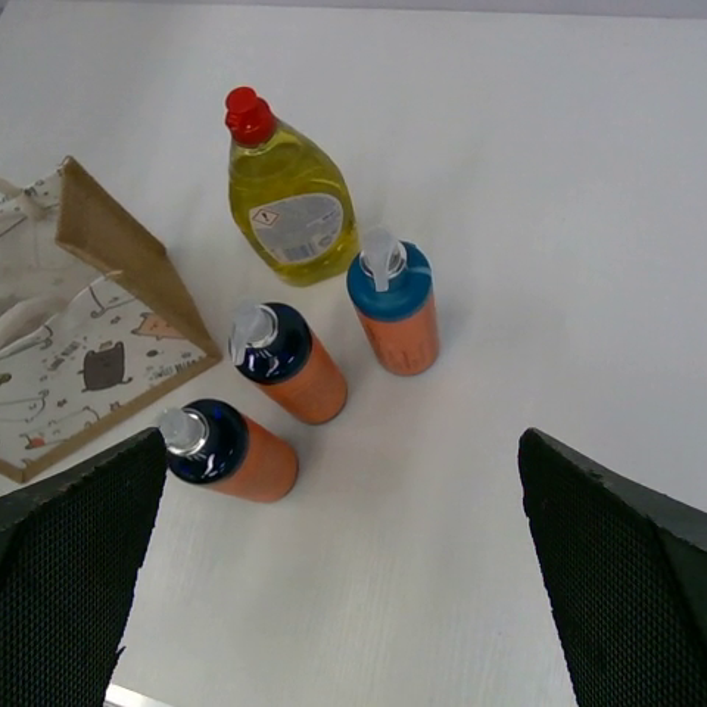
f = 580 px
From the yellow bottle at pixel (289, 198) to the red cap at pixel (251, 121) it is 3 inches.
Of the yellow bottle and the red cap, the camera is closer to the red cap.
